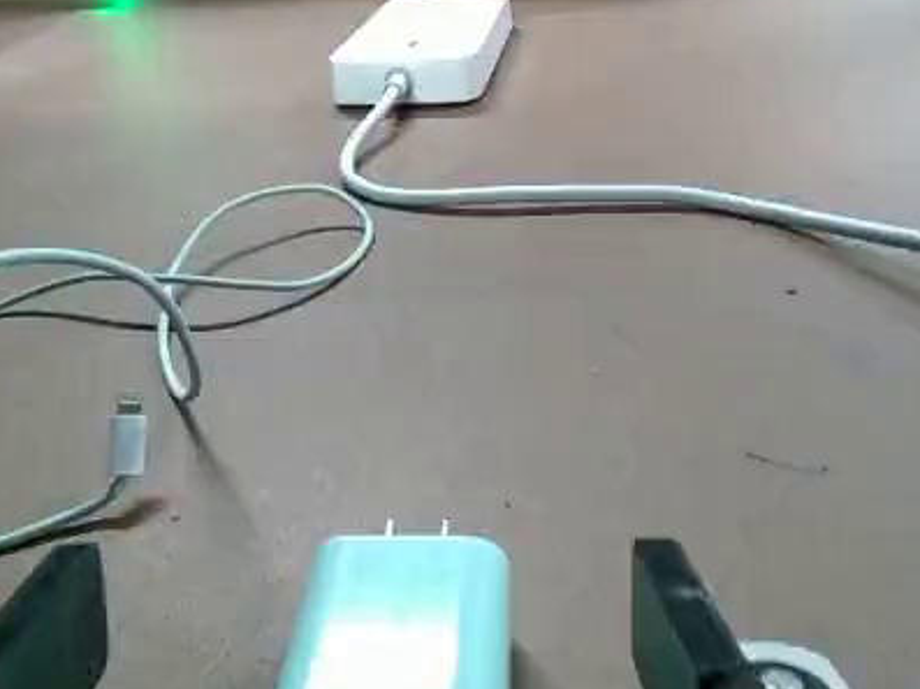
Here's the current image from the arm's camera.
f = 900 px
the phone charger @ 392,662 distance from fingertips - 1 in
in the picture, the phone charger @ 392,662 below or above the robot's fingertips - below
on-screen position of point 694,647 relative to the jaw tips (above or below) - below
